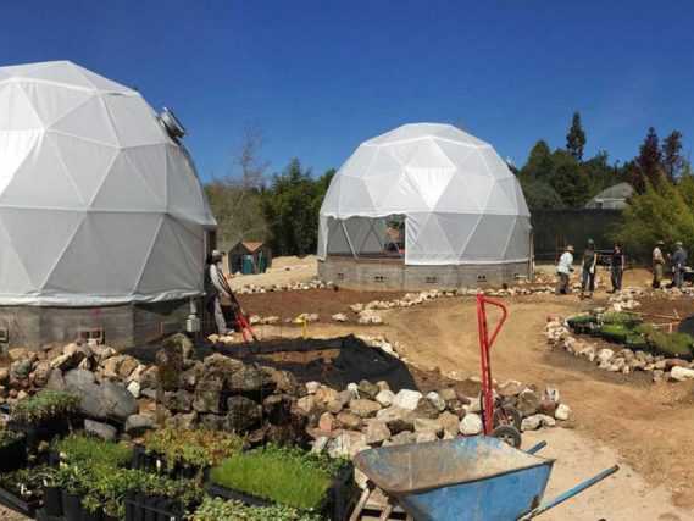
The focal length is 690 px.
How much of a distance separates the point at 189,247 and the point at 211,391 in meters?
6.59

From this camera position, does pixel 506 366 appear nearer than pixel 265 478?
No

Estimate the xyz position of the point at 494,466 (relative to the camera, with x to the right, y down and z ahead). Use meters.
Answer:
(1.16, 1.61, 5.33)

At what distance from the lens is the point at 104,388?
8.25m

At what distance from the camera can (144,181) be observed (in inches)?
520

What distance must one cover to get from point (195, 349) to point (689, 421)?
22.6 feet

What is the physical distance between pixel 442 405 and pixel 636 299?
12998mm

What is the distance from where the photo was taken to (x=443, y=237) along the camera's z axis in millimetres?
23207

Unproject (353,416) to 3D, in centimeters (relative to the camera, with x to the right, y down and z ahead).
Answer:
(9, 191, 846)

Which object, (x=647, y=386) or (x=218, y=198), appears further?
(x=218, y=198)

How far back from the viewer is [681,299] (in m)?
19.5

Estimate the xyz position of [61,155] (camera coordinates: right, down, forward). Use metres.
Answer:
(-5.00, -1.85, 12.60)

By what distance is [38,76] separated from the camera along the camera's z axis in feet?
45.0

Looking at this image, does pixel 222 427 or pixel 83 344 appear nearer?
pixel 222 427

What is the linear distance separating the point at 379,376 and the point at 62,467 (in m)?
4.68

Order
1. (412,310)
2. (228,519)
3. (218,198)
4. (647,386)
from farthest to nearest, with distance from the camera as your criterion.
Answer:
(218,198) > (412,310) > (647,386) > (228,519)

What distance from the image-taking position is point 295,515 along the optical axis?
490cm

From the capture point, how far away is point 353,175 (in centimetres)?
2588

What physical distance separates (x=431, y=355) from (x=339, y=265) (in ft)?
35.8

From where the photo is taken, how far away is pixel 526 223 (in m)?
25.5

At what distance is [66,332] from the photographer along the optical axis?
12252mm

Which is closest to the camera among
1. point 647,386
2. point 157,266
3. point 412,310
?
point 647,386

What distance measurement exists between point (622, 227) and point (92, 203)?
2311 centimetres
